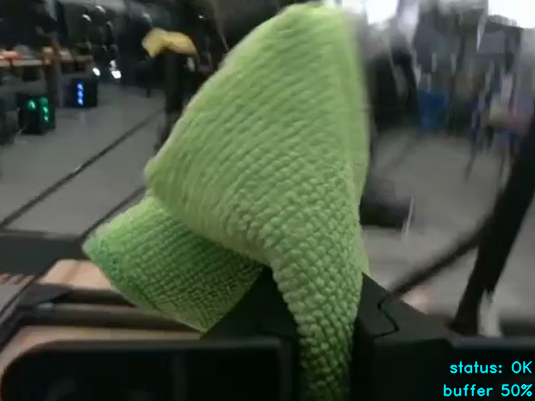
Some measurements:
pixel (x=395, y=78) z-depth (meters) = 0.24
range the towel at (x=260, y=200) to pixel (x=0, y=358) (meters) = 0.59
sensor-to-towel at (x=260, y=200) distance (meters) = 0.08
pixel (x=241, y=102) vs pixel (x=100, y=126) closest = pixel (x=241, y=102)
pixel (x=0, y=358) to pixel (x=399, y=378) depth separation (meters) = 0.44
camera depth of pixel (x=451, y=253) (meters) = 0.57
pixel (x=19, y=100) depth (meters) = 3.86
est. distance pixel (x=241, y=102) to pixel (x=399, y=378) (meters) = 0.06
